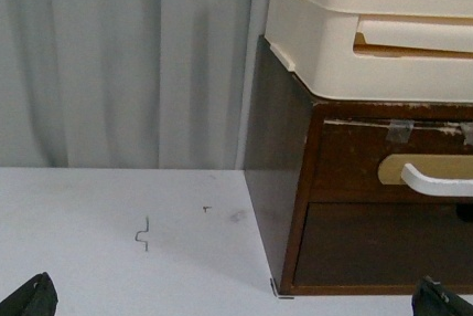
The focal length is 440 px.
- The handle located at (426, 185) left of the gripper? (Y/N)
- N
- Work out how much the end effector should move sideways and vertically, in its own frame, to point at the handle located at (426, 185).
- It's 195mm right and 114mm down.
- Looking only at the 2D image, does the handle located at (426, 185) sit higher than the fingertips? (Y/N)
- Y.
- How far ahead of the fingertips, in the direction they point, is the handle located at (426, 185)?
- 242mm in the pointing direction.
